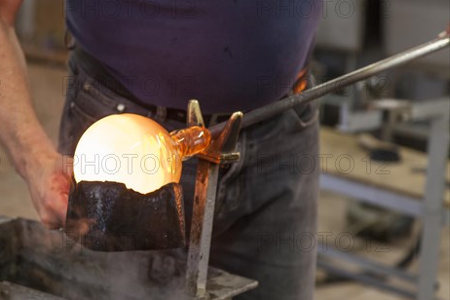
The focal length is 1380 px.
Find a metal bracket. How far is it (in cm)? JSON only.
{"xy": [207, 196], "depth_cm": 188.5}
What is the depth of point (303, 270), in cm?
224.6
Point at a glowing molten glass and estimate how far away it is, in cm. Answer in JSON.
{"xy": [135, 152], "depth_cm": 167.3}
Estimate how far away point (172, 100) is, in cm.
210.6
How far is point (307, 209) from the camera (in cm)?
223.1
